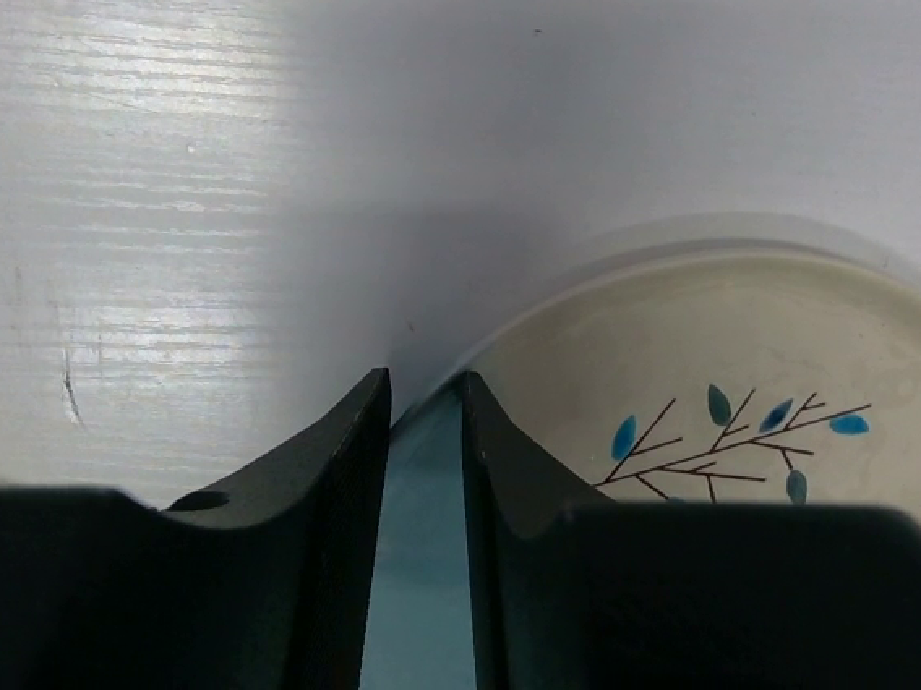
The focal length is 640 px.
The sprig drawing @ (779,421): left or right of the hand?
right
